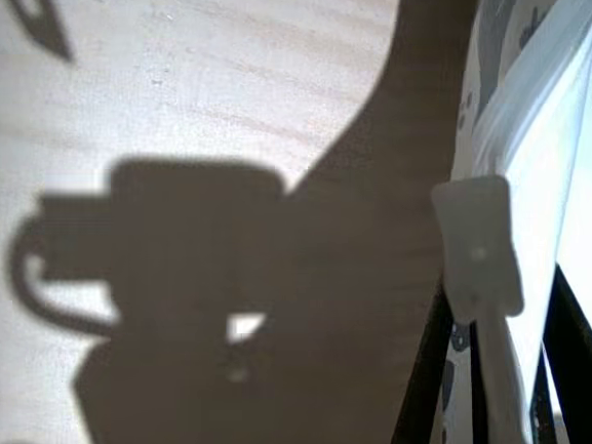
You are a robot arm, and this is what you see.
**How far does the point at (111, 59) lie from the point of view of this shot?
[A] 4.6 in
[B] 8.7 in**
B

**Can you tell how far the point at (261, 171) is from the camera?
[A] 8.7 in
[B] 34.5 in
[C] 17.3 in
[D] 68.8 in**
A

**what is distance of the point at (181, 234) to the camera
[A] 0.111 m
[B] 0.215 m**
B

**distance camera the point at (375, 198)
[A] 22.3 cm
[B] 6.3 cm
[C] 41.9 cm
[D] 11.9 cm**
A

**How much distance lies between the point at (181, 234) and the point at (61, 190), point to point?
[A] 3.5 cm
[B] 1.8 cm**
A

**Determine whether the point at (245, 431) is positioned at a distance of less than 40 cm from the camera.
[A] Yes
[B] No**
A

